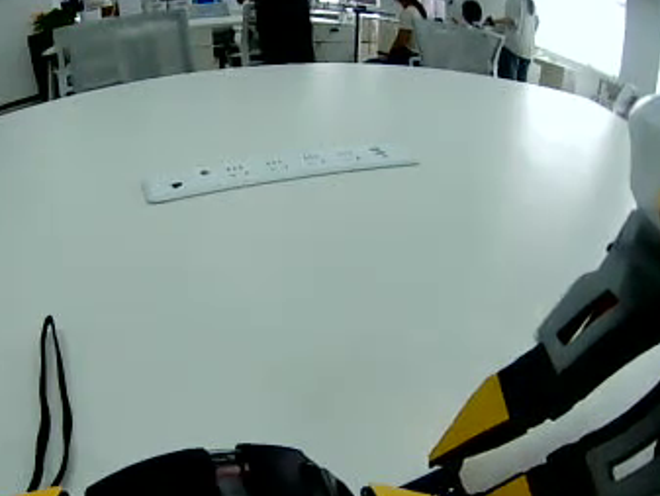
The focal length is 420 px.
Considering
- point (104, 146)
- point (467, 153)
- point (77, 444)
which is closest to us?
point (77, 444)

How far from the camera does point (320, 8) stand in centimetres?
329.7

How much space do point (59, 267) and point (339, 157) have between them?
0.306m

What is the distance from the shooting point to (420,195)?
40.0 cm

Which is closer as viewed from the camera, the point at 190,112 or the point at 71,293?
the point at 71,293

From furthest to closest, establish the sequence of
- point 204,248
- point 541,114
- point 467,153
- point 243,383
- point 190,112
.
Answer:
point 541,114
point 190,112
point 467,153
point 204,248
point 243,383

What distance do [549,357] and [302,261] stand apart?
186 millimetres

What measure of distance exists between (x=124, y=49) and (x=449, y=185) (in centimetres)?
132.4

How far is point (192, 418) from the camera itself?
17.8cm

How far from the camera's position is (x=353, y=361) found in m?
0.221

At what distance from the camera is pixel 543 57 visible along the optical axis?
442.7 centimetres

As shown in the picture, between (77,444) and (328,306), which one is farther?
(328,306)

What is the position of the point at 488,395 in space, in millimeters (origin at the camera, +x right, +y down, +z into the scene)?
(66, 55, 151)

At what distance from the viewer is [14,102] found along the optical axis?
3.715 metres

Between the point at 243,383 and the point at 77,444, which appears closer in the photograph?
the point at 77,444

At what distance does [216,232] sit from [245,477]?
247mm

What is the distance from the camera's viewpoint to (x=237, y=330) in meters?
0.230

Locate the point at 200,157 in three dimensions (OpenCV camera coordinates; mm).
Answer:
(-136, -100, 428)

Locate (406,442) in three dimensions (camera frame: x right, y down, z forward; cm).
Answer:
(4.1, 9.1, 18.3)

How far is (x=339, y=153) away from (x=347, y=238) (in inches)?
6.83

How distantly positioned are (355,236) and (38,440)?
0.841 feet

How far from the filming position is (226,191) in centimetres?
36.7

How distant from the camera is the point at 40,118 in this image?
591 millimetres
